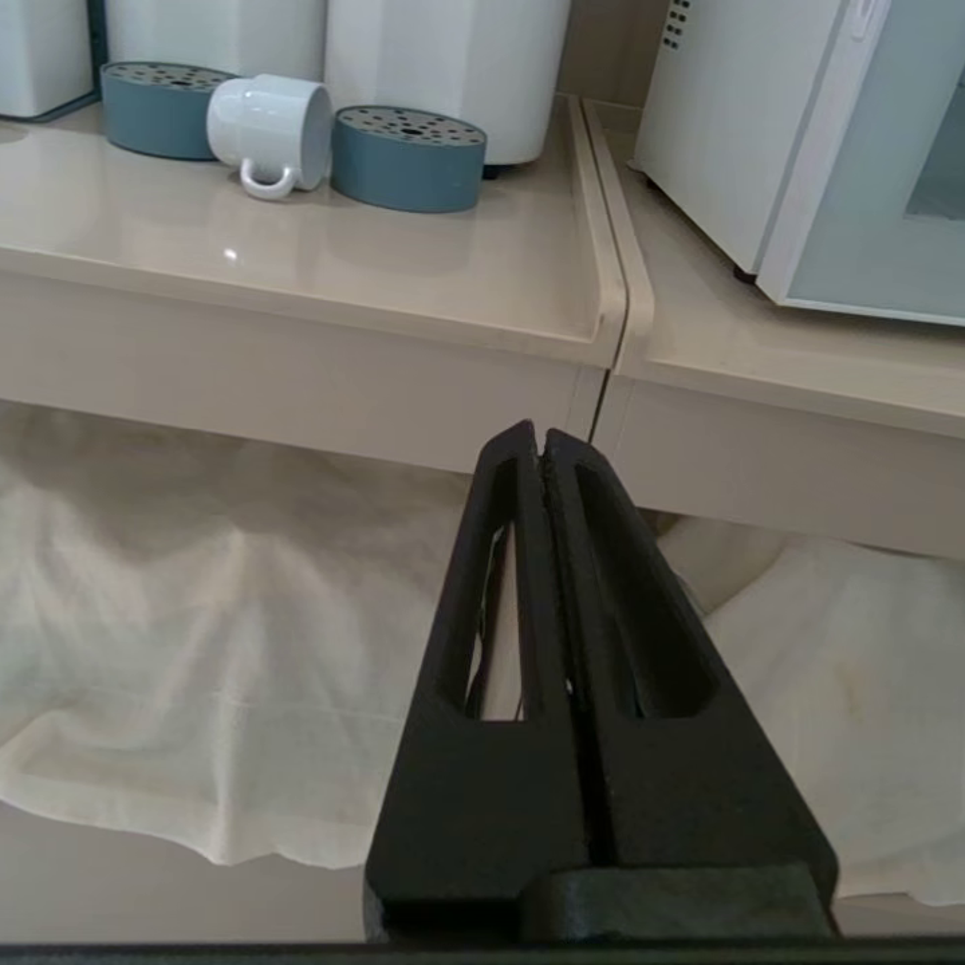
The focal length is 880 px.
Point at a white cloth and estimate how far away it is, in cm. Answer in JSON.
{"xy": [85, 614], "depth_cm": 76.0}
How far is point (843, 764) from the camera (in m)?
0.775
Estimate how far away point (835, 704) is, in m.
0.758
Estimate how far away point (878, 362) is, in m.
0.544
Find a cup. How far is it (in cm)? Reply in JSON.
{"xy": [270, 111], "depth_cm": 60.7}
